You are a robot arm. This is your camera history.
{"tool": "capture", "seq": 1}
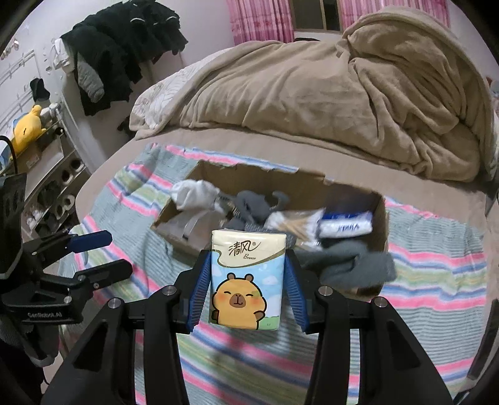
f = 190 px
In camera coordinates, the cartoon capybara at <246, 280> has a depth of 10.8 cm.
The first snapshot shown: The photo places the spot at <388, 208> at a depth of 24.0 cm.
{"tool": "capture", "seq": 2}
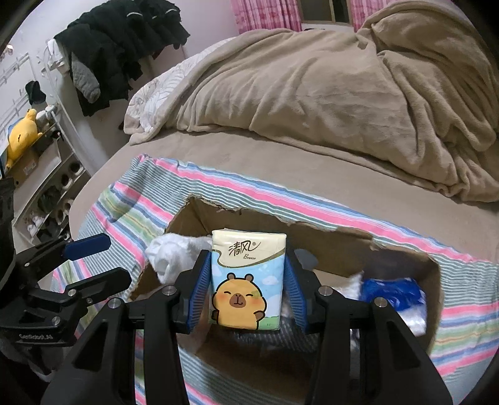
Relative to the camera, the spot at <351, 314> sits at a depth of 6.4 cm.
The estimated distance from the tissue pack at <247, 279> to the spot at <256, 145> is 32.8 cm.
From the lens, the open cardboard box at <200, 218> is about 21.4 cm away.
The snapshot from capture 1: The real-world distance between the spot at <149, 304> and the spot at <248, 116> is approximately 47.1 cm.
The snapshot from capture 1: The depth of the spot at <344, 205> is 21.6 cm.
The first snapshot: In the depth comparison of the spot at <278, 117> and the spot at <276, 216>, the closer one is the spot at <276, 216>.
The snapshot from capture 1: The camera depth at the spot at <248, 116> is 45.3 cm.
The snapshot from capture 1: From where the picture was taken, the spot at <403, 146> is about 29.3 cm away.
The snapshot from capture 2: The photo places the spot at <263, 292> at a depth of 10.6 cm.
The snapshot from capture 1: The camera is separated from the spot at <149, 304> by 6.6 cm.
